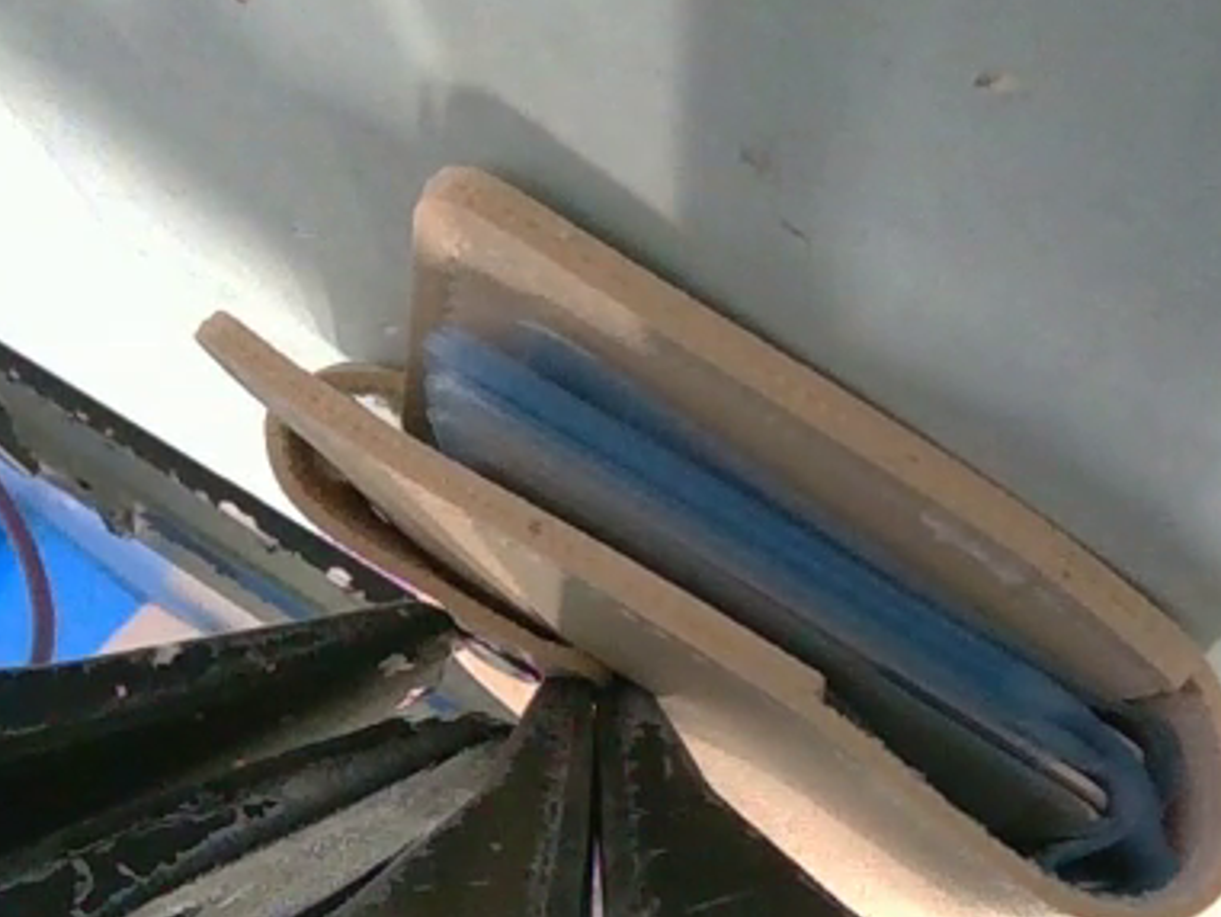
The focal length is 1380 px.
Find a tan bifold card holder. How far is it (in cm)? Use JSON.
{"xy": [543, 591], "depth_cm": 11.7}
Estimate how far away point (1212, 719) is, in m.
0.088
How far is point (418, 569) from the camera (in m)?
0.135
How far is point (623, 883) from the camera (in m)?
0.087
